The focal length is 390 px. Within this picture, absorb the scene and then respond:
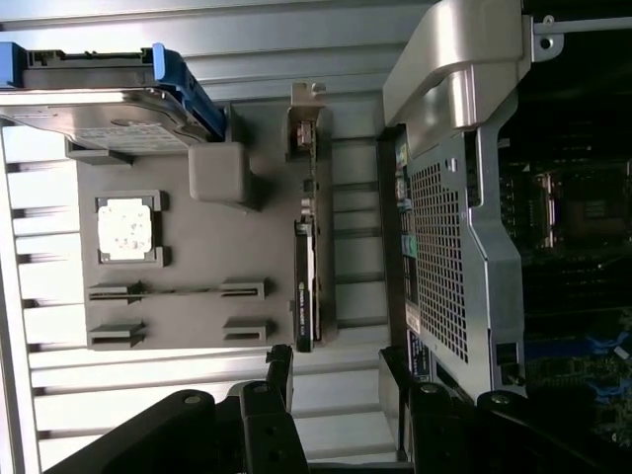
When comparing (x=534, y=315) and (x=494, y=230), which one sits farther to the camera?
(x=534, y=315)

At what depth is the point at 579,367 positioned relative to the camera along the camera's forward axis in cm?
33.2

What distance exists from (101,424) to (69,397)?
37 mm

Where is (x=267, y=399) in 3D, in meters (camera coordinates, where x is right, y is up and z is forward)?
(-0.013, -0.041, 0.101)

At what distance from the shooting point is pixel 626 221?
32.5 cm

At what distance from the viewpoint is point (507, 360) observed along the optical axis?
179 millimetres

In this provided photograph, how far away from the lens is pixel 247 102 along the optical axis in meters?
0.34

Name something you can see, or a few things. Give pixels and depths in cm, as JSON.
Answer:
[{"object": "gpu", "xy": [303, 271], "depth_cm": 26.2}]

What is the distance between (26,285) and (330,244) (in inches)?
10.75

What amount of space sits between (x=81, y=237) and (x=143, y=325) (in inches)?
3.64

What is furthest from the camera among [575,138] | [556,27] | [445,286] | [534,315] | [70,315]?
[70,315]

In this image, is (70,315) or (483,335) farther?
(70,315)

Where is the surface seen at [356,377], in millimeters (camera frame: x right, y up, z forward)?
(38, -122, 349)

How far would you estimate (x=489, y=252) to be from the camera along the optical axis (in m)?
0.18

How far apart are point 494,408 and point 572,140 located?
308 millimetres

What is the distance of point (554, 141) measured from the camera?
321 millimetres

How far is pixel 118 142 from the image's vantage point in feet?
0.90

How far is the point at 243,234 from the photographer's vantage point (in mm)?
336
